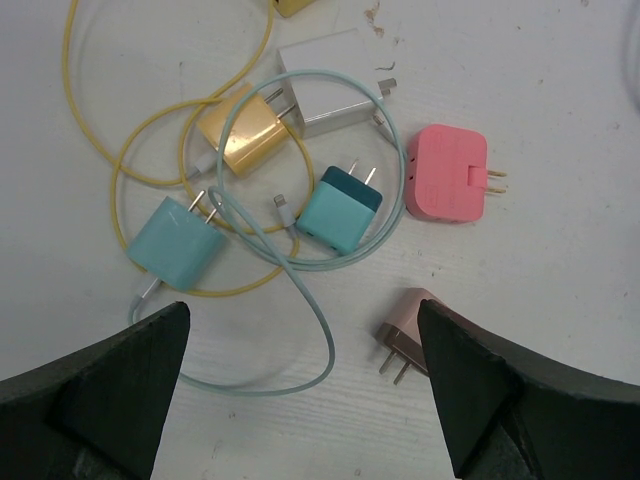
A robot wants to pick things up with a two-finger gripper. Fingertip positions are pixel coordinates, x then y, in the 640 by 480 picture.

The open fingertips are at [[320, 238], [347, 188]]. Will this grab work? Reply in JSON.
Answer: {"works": false, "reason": "too_narrow"}

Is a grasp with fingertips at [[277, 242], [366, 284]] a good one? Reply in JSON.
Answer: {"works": false, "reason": "slips"}

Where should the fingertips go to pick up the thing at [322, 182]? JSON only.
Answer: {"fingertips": [[294, 189], [374, 238]]}

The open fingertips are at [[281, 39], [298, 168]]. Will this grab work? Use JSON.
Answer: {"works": true}

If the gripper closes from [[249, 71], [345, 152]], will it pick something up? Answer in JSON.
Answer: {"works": true}

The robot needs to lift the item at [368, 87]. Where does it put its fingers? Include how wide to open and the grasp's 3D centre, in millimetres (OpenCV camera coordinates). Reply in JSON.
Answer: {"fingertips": [[295, 36], [307, 152]], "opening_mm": 81, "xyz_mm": [-17, -100, 261]}

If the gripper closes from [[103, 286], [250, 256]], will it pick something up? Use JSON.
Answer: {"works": false, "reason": "slips"}

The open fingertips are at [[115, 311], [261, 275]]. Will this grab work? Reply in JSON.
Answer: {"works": false, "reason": "slips"}

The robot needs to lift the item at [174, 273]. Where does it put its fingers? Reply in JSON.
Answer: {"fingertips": [[138, 216], [224, 275]]}

